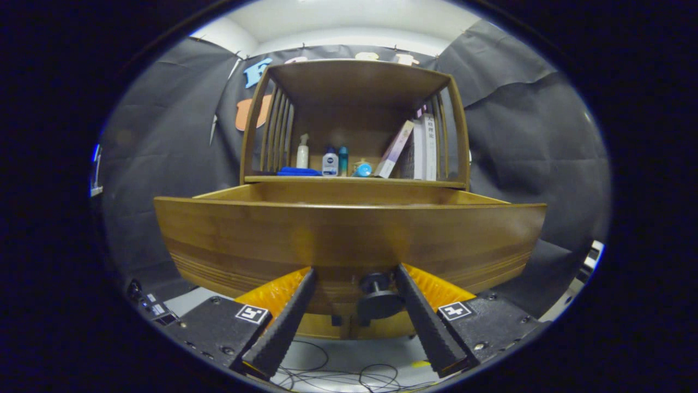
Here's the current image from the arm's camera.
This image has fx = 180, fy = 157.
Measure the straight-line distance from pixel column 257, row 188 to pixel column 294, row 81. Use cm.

Roughly 41.9 centimetres

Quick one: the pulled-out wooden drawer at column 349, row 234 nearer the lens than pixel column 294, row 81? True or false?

True

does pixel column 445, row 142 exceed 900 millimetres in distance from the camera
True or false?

False

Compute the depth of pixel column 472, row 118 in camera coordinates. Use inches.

Roughly 30.1 inches

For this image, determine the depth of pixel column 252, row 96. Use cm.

Roughly 84.5 centimetres

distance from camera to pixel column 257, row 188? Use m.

Roughly 0.342 metres

